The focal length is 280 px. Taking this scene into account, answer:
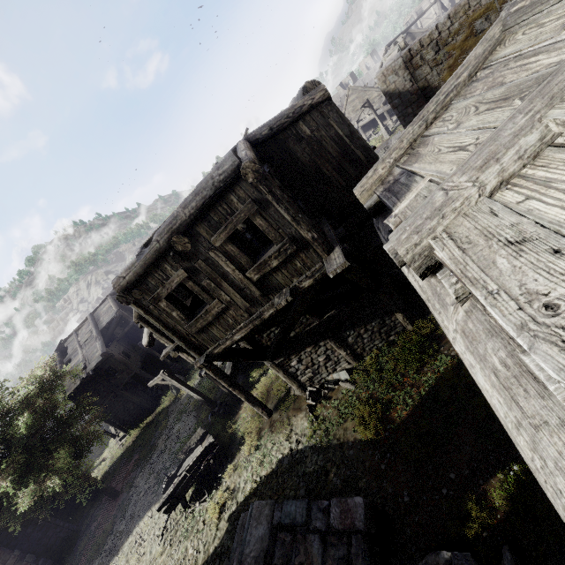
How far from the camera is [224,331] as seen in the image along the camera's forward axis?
7586mm

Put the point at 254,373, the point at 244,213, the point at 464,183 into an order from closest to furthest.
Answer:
the point at 464,183 → the point at 244,213 → the point at 254,373

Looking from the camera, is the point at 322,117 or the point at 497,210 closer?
the point at 497,210

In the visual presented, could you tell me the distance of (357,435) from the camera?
848 centimetres

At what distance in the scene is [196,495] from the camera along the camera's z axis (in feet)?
39.2

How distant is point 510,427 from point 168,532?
15971 mm

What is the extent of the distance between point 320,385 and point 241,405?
599 centimetres

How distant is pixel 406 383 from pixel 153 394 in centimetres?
2638

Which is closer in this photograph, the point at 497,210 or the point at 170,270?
the point at 497,210

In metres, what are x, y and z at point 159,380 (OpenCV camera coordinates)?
(-6.33, 5.06, 14.52)

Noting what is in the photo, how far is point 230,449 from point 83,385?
18.1m

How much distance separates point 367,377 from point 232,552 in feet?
22.5

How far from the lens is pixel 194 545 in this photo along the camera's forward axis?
34.1 feet

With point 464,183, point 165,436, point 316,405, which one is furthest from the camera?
point 165,436

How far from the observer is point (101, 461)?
2841 centimetres

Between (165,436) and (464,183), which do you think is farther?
(165,436)

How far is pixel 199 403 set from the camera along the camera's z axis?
19.6 m

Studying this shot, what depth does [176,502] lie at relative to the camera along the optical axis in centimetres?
1170

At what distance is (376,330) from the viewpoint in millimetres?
10133

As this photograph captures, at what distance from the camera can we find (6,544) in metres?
17.8

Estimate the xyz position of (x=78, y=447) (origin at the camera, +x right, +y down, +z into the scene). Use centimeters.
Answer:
(-1167, 940, 1612)

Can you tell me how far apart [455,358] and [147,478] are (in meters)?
19.0

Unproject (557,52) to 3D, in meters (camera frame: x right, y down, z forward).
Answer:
(2.05, -1.71, 2.10)
